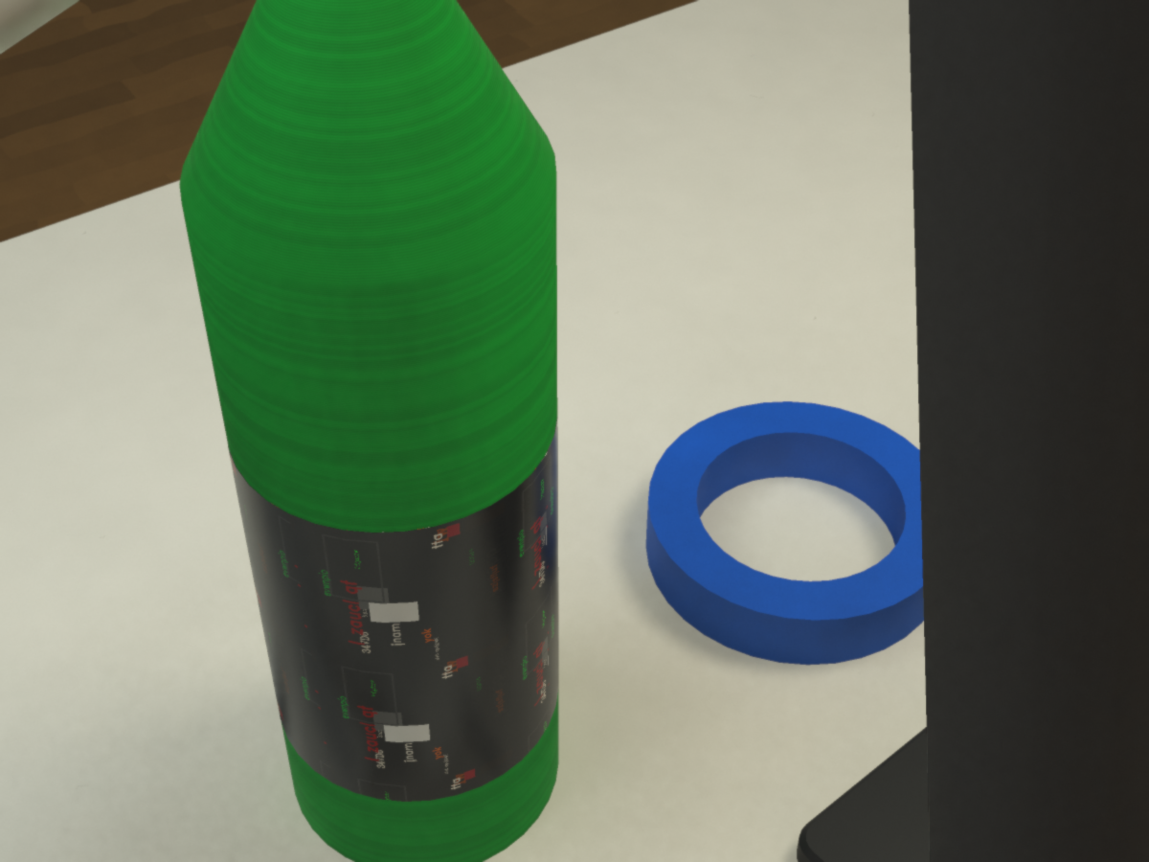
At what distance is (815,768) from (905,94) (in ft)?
1.412

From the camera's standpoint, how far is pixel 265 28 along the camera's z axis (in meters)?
0.347

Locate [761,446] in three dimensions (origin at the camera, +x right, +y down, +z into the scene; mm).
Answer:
(72, 6, 628)

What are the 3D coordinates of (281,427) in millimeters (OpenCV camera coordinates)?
(-69, -1, 389)

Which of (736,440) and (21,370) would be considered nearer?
(736,440)

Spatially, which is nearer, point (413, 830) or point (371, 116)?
point (371, 116)

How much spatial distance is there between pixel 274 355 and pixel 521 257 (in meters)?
0.061

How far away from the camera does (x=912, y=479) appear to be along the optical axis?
1.990 ft

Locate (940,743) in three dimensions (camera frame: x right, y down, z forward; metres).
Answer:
(0.048, 0.041, 0.214)

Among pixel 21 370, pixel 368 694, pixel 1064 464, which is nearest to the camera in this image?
pixel 1064 464

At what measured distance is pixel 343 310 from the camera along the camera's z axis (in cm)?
35.8

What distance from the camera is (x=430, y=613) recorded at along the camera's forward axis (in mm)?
428

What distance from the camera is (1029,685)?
0.190 m

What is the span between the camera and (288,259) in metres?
0.353

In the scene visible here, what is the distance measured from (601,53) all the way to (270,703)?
45.1 centimetres

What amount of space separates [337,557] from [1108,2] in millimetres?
304

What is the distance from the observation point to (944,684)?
0.674ft

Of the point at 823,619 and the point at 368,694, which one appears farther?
the point at 823,619

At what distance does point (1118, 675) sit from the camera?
184mm

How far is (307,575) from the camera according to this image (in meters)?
0.424

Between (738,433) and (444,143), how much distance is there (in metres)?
0.295

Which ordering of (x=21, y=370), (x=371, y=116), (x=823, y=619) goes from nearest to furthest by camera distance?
1. (x=371, y=116)
2. (x=823, y=619)
3. (x=21, y=370)

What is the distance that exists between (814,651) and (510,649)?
151 millimetres
